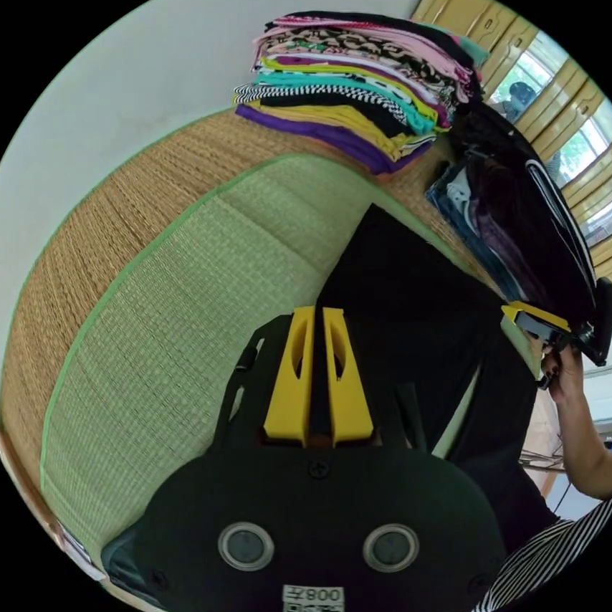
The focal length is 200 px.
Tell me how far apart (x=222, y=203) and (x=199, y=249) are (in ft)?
0.31

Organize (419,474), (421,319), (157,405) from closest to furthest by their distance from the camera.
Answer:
(419,474) < (157,405) < (421,319)

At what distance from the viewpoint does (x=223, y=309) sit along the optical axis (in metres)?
0.24

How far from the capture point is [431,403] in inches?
9.28

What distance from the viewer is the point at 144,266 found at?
0.24 metres

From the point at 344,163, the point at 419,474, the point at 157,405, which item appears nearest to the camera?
the point at 419,474

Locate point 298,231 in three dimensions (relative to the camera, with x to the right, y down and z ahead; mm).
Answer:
(-12, -112, 295)

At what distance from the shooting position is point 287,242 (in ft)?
0.93

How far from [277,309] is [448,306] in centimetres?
28.1

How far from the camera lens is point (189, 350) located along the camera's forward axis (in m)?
0.21

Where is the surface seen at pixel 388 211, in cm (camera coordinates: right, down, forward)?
(15.8, -18.5, 34.7)

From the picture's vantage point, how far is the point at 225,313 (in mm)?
237

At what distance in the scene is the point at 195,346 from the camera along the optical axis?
0.22m

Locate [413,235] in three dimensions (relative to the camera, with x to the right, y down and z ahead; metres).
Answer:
(0.201, -0.137, 0.336)

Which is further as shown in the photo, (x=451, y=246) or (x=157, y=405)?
(x=451, y=246)

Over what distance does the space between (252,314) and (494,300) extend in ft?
1.58

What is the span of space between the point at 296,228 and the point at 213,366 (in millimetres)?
225

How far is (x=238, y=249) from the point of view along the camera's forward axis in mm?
270

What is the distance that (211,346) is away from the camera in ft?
0.73

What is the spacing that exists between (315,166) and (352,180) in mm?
82

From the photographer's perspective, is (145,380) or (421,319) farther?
(421,319)

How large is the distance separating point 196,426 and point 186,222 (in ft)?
0.94
